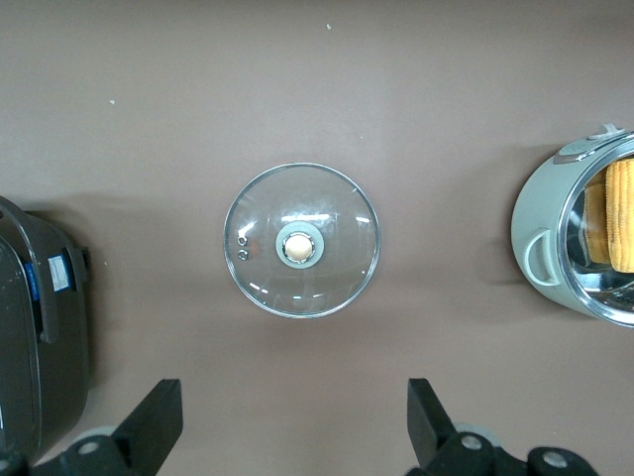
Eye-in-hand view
Suppose the corn stays put and the lid is blown toward it. Would the lid drift to the right in the photo?
A. yes
B. no
Answer: A
From the viewpoint of someone looking back toward the camera, is the lid right of the corn?
A. yes
B. no
Answer: A
